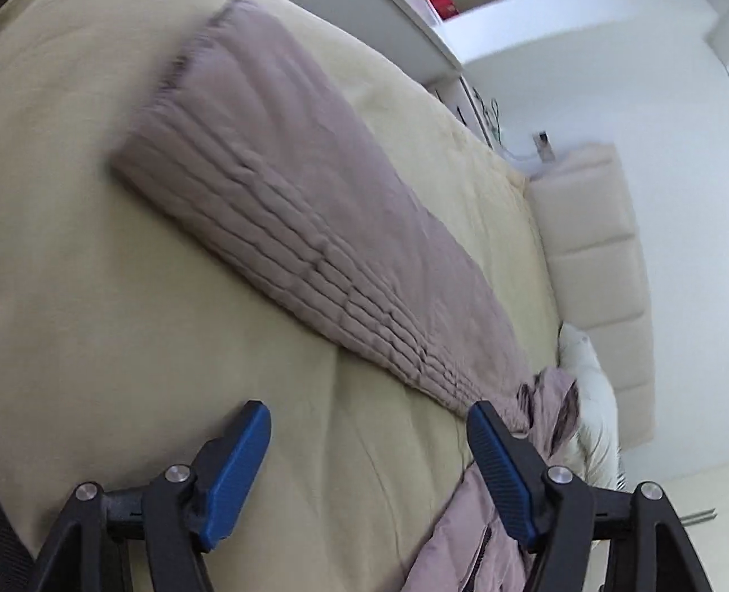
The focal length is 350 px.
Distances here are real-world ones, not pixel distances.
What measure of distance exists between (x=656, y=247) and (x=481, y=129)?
1143 millimetres

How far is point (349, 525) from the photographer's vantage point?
0.444 ft

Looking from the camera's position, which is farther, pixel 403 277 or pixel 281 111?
pixel 403 277

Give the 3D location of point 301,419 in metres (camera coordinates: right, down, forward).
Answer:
(-0.025, 0.050, 0.132)

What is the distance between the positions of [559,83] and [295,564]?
212.8 cm

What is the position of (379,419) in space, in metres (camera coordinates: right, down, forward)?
(0.008, 0.064, 0.172)

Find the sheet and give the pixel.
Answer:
(83,290)

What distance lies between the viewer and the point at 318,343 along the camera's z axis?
149 mm

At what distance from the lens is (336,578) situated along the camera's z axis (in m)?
0.12

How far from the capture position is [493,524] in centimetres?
23.3

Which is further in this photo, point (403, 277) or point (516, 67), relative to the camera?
point (516, 67)

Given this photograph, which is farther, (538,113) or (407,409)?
(538,113)

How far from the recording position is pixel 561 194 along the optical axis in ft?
4.97

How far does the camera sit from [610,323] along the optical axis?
4.776ft

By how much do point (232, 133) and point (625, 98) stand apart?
2152mm

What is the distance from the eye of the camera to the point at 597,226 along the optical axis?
1.44 metres

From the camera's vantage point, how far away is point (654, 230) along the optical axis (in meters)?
1.35

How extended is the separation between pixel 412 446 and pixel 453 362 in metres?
0.08
